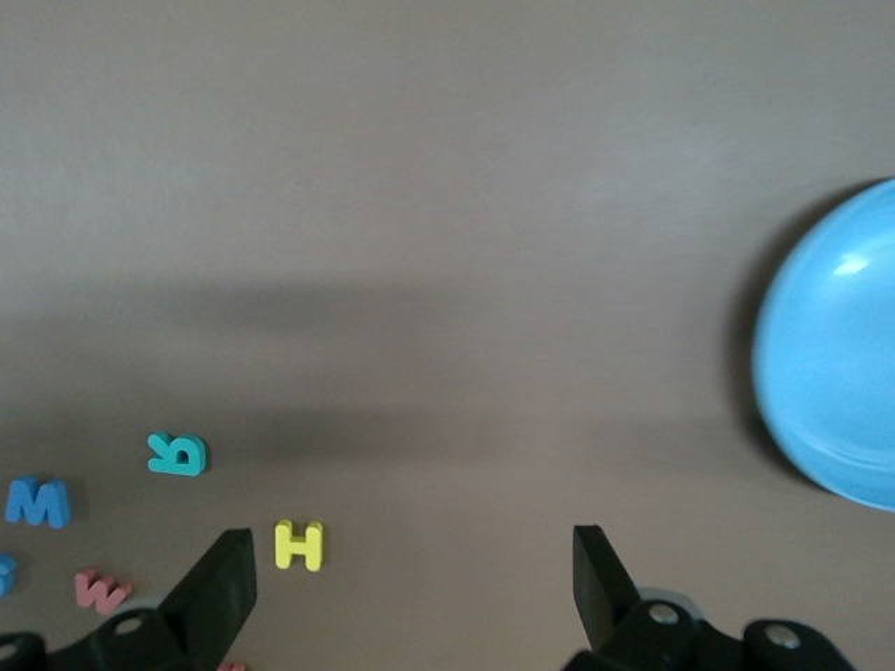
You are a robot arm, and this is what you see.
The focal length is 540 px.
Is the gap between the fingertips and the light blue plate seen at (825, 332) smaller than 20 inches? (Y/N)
Y
